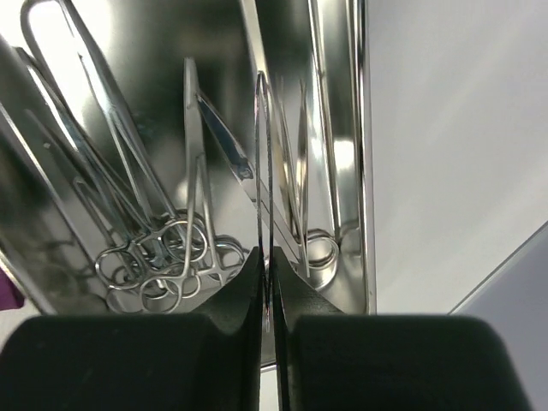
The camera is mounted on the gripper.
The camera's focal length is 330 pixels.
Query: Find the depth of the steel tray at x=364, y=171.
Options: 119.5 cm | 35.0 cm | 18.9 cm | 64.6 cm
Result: 18.9 cm
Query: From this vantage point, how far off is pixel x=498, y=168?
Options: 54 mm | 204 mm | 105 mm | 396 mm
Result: 204 mm
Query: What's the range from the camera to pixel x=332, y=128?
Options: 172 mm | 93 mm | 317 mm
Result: 172 mm
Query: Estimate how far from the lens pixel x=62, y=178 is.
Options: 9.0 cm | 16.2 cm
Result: 16.2 cm
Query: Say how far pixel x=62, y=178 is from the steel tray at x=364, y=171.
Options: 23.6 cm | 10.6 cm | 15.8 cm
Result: 15.8 cm
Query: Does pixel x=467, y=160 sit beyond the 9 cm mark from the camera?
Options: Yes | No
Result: Yes
